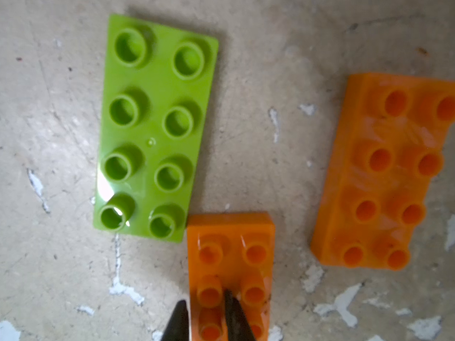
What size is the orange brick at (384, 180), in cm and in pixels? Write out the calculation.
True span ≈ 6.2 cm
Opposite edges: (365, 266), (409, 76)
Span in pixels = sqrt((409 - 365)^2 + (266 - 76)^2) = 195 px
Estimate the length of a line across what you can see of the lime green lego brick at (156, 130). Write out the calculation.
True span ≈ 3.1 cm
Opposite edges: (101, 121), (201, 138)
Span in pixels = sqrt((201 - 101)^2 + (138 - 121)^2) = 101 px
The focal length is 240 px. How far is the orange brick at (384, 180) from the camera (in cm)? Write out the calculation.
Distance from the camera = focal length * true span / span in pixels = 240 * 6.2 / 195 = 7.6 cm
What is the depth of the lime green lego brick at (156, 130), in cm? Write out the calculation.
Distance from the camera = focal length * true span / span in pixels = 240 * 3.1 / 101 = 7.4 cm
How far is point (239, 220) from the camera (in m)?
0.089
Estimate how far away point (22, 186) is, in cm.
9.0
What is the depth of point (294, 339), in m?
0.113
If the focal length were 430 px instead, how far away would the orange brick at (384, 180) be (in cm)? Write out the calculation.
Distance from the camera = focal length * true span / span in pixels = 430 * 6.2 / 195 = 13.7 cm
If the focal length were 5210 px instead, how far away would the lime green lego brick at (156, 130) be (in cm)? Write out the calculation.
Distance from the camera = focal length * true span / span in pixels = 5210 * 3.1 / 101 = 159.9 cm
